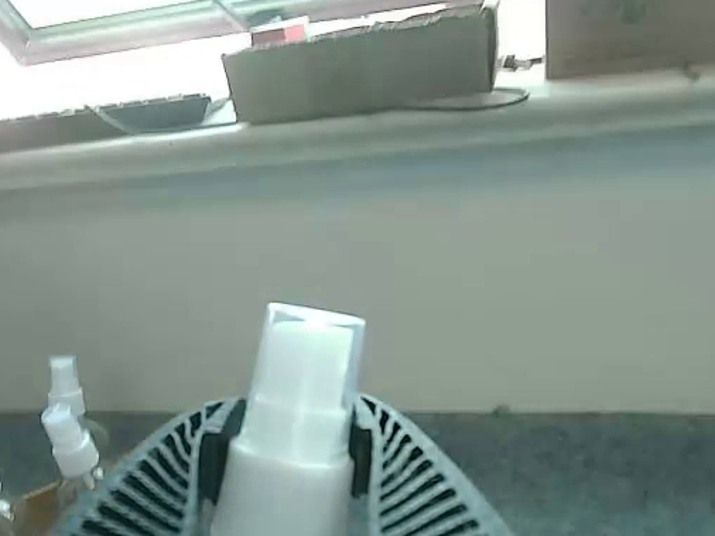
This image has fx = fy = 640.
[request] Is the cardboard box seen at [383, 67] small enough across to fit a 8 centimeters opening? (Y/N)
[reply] Y
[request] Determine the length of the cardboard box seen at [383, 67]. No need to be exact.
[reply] ~18 centimeters
